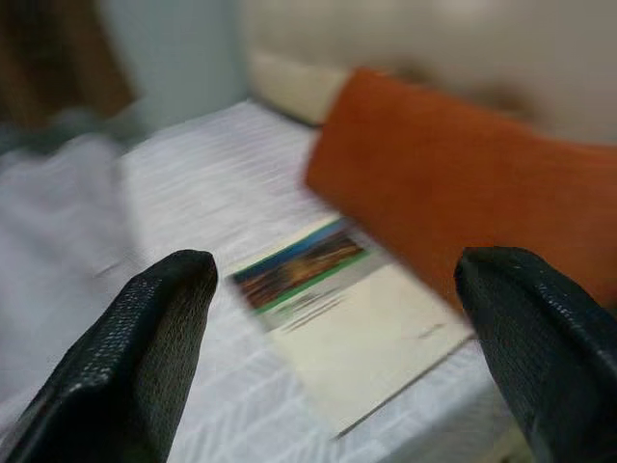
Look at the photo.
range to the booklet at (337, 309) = 0.487 m
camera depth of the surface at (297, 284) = 0.524 m
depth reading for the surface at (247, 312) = 0.497 m
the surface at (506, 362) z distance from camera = 0.080 m
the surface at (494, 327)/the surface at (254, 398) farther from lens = the surface at (254, 398)
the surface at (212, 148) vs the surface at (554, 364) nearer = the surface at (554, 364)
